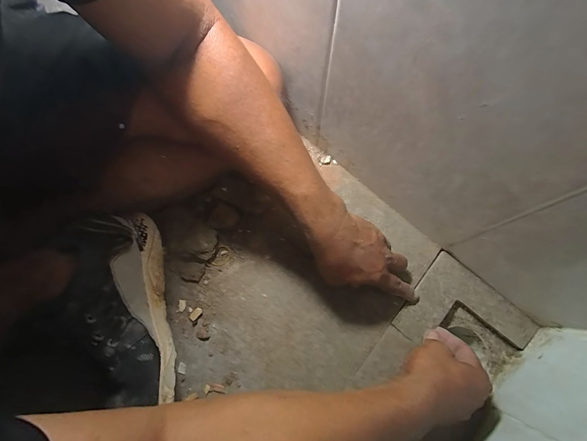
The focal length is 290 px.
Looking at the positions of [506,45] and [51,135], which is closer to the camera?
[506,45]

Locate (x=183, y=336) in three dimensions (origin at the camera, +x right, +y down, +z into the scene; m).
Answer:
(-0.150, 0.159, 0.401)

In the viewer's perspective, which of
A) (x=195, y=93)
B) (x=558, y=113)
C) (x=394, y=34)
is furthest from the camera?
(x=195, y=93)

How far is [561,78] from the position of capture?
184 millimetres

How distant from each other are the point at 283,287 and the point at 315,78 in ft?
0.918

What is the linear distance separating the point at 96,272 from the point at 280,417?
0.250 metres

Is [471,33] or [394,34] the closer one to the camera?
[471,33]

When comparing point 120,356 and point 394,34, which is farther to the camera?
point 120,356

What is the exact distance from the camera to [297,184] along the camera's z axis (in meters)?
0.301

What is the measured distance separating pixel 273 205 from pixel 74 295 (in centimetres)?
26.5

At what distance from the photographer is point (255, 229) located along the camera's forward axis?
445 millimetres

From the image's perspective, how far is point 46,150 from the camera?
0.348m

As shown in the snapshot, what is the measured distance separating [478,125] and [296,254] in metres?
0.276

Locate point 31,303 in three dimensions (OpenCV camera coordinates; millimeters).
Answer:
(-266, 85, 298)

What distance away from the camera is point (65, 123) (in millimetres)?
345

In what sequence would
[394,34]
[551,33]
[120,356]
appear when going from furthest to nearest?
[120,356] → [394,34] → [551,33]

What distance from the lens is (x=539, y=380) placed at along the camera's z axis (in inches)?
13.89

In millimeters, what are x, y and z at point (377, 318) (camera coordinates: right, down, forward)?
(119, 139, 414)

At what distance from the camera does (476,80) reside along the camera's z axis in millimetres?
219

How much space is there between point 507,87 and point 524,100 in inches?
0.58

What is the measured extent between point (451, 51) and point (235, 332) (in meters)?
0.390

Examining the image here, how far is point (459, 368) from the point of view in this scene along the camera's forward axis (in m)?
0.323

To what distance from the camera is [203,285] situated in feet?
1.382
